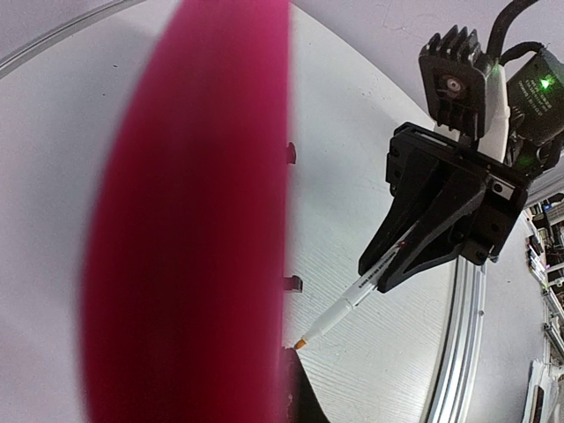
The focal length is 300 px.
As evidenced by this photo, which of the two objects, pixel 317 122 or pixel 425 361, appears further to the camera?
pixel 317 122

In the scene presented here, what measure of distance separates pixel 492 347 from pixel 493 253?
0.436 metres

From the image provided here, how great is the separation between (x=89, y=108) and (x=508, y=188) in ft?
1.298

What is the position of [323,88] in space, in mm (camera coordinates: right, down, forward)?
(86, -204, 489)

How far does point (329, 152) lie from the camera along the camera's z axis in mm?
422

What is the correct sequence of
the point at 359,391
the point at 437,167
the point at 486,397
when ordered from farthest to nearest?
the point at 486,397 → the point at 359,391 → the point at 437,167

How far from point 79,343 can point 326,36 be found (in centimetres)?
69.5

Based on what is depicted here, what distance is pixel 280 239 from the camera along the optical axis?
32.8 cm

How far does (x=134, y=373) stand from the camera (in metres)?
0.208

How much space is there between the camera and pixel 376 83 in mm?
596

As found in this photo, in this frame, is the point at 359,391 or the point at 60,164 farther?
the point at 359,391

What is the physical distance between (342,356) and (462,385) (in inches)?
9.73

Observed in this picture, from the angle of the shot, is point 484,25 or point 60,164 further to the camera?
point 484,25

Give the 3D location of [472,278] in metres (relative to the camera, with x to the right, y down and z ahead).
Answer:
(0.361, 0.133, 0.454)

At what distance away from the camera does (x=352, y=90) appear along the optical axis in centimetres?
53.2

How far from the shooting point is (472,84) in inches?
4.19

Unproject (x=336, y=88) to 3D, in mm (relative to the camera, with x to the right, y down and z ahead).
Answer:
(111, -212, 507)

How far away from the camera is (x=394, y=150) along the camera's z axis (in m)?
0.197

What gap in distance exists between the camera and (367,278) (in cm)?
14.9

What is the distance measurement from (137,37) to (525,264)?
40.61 inches

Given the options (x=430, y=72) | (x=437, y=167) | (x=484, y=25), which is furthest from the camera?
(x=484, y=25)

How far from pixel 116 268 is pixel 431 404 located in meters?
0.435

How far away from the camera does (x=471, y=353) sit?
37.9 cm
